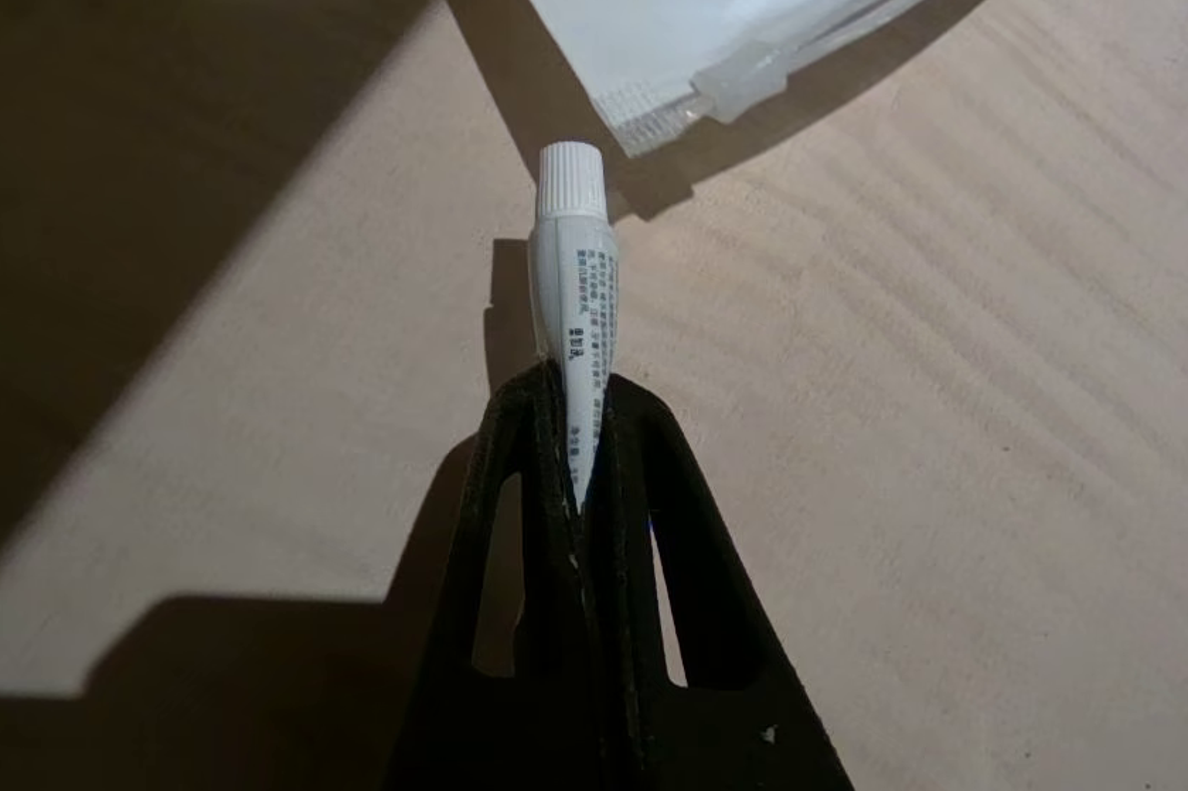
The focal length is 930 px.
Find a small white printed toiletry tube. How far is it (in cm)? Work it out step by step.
Position in the image: (575, 290)
Edge pixels: (534, 324), (616, 324)
Span in the image = 616 - 534 = 82 px
Actual span ≈ 1.1 cm
Distance = focal length × actual span / span in the image = 930 × 1.1 / 82 = 12.5 cm
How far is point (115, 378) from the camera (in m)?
0.133
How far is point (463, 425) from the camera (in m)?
0.143
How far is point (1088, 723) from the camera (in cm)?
15.3
